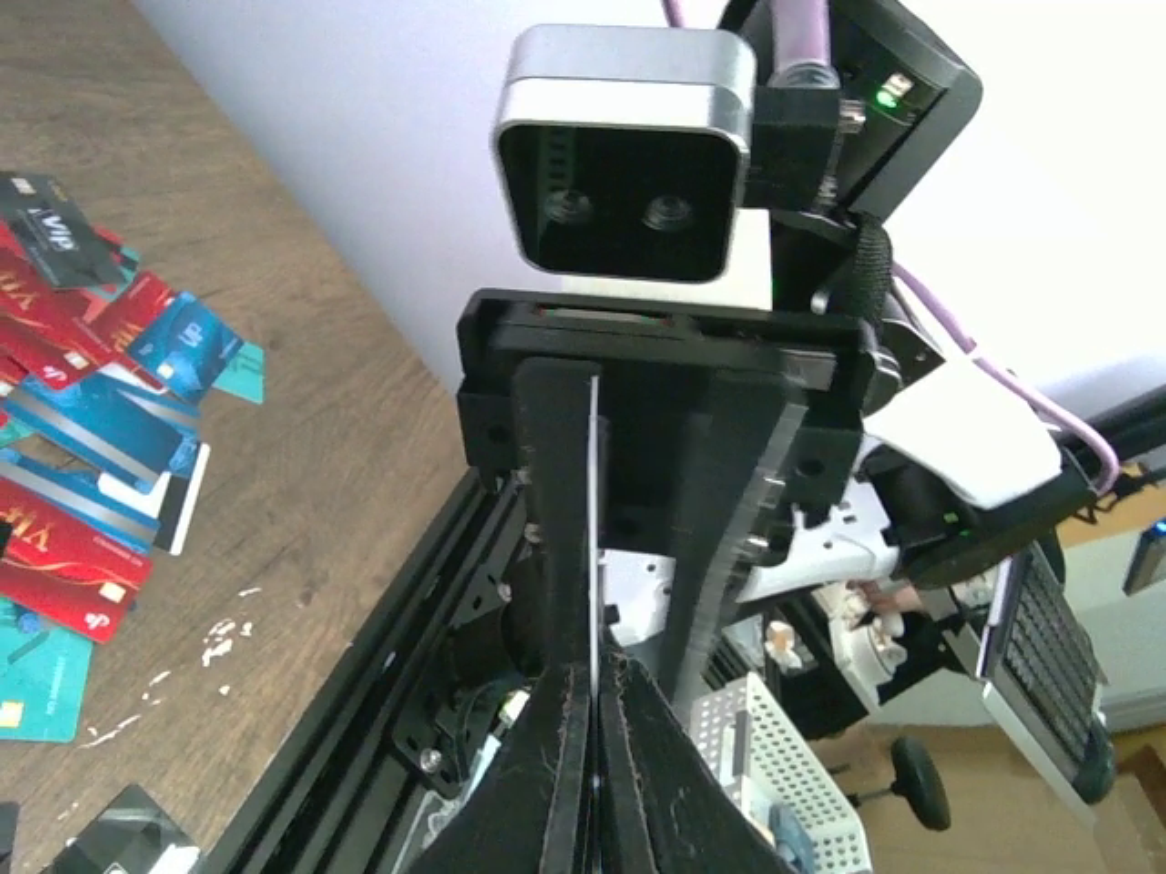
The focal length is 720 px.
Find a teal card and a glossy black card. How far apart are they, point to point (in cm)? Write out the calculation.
Teal card: pixel (42, 656), depth ≈ 33.7 cm
Glossy black card: pixel (132, 838), depth ≈ 33.2 cm
Difference in the image plane ≈ 9.6 cm
Depth difference = 33.7 − 33.2 = 0.5 cm
Distance = √(difference in the image plane² + depth difference²) = √(9.6² + 0.5²) = 9.6 cm
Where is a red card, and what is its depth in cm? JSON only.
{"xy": [75, 605], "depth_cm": 35.6}
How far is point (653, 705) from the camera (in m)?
0.076
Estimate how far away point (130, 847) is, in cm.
32.9
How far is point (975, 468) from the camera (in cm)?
39.1
